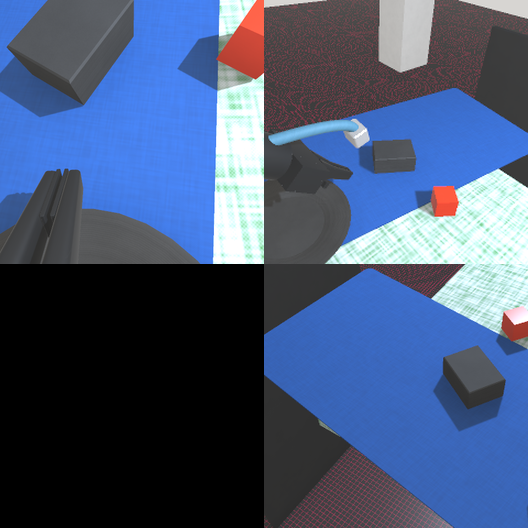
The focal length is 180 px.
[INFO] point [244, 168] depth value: 12.9 cm.
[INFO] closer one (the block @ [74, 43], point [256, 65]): The block @ [74, 43].
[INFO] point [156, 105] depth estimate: 13.9 cm.
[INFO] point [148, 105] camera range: 13.9 cm.
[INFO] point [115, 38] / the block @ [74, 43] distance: 3.0 cm.
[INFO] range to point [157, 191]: 12.3 cm.
